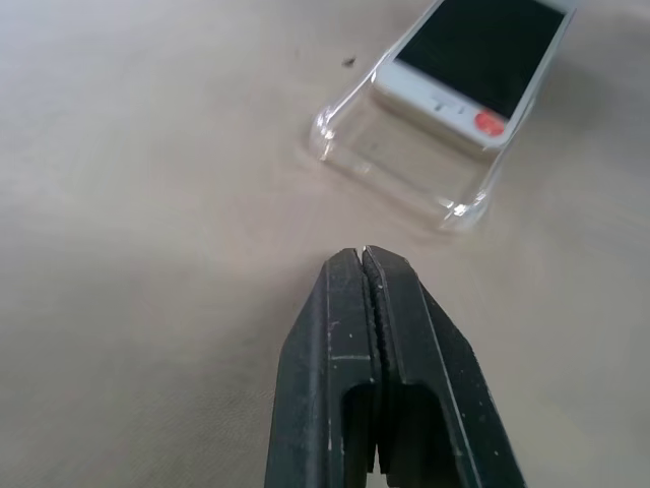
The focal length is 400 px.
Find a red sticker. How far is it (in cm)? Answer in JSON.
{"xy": [489, 124], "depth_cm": 14.4}
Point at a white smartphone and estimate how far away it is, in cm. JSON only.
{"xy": [468, 68], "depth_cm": 15.5}
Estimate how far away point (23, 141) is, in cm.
11.0
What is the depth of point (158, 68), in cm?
13.5
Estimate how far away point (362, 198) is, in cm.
12.5
